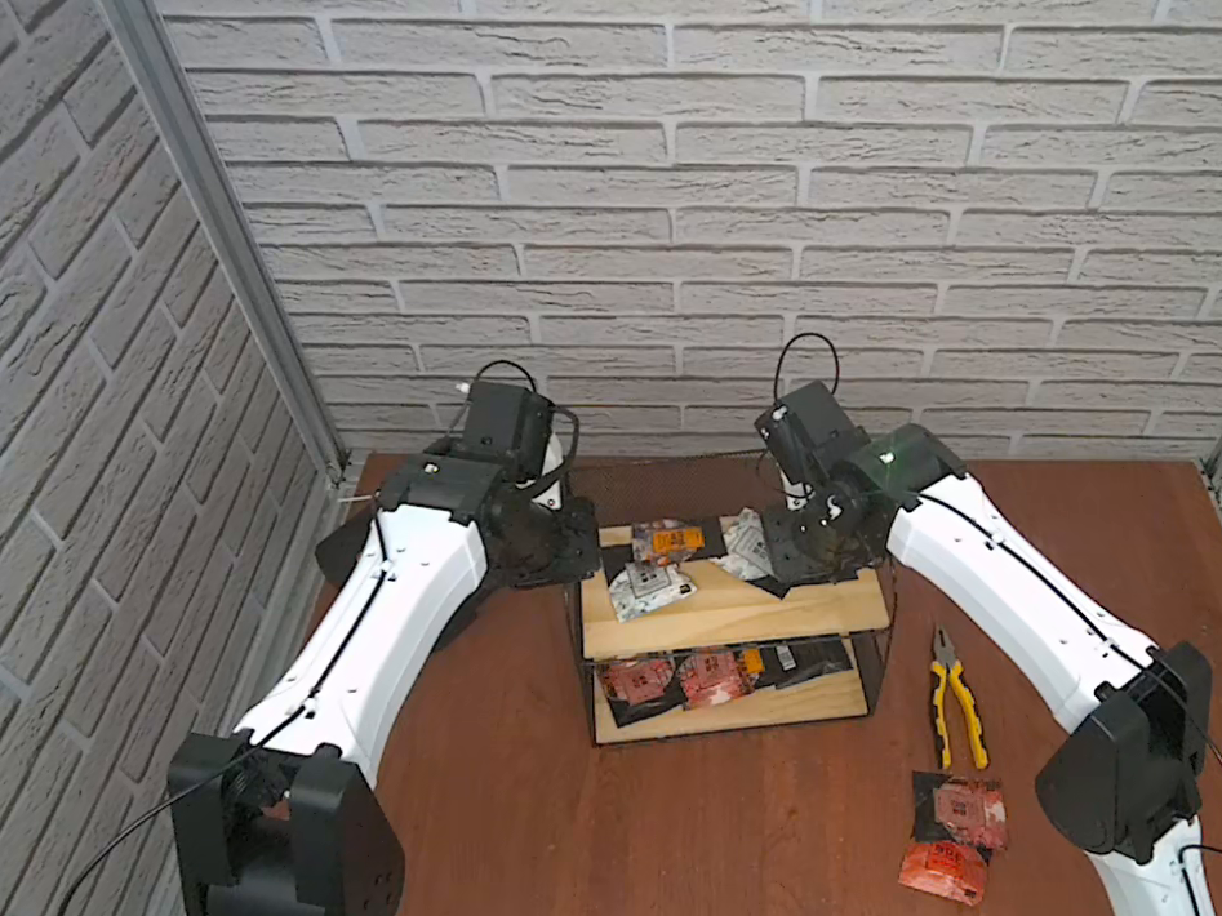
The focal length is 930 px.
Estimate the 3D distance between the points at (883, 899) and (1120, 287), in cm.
72.4
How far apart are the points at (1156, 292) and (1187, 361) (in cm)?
12.3
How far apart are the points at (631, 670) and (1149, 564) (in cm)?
63.3
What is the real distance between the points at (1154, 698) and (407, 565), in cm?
47.2
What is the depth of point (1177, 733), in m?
0.598
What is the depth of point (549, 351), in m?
1.143
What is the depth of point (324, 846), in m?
0.450
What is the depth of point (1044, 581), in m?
0.590
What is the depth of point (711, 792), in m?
0.946
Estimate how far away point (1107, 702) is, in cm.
54.9
